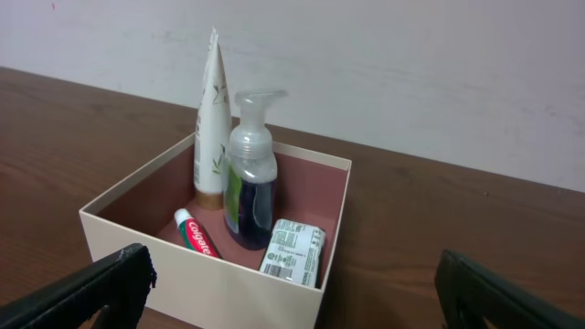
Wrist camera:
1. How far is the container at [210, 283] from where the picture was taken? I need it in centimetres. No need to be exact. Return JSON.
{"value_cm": 20}
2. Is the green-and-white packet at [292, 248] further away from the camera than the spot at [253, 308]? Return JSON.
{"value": true}
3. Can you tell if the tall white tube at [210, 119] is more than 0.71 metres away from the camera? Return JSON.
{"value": false}
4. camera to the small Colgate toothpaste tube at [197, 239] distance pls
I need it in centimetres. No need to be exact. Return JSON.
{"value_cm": 29}
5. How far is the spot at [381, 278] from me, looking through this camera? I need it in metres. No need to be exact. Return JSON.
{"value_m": 0.32}
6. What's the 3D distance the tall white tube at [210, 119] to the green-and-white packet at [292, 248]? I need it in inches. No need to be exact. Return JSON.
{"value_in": 6}
